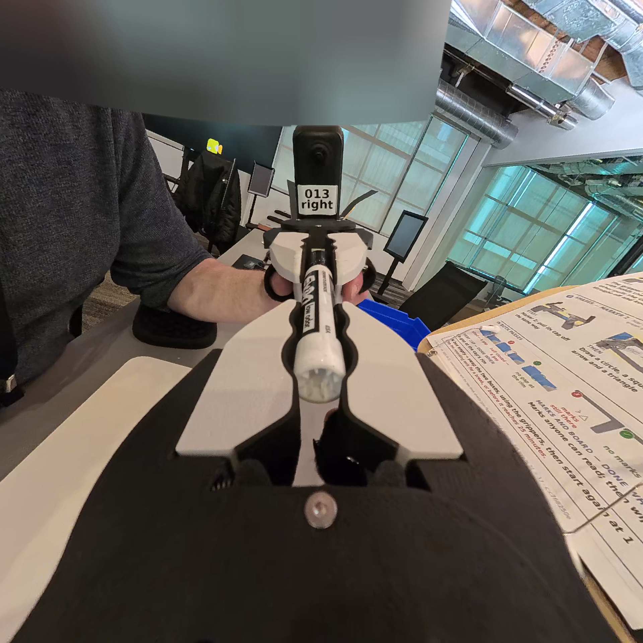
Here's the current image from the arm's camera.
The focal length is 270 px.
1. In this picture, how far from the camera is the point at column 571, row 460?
7.6 in
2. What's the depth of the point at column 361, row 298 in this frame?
10.3 in
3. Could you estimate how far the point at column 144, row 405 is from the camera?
12.7 in
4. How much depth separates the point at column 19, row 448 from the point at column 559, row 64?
91.1 in
